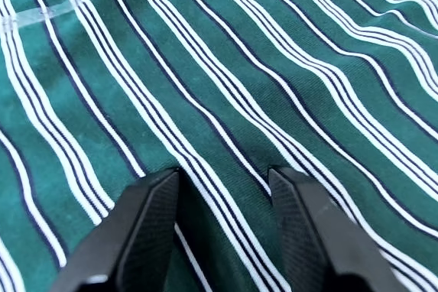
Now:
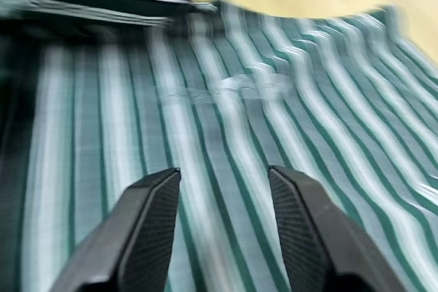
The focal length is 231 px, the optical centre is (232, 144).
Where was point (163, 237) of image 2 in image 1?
on the gripper
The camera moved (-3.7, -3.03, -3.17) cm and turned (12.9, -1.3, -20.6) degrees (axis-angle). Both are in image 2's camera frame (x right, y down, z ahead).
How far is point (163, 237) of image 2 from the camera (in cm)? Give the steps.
Same point in image 1: it moves with the camera, so can't triangulate
Depth by eye ≈ 7.7 cm
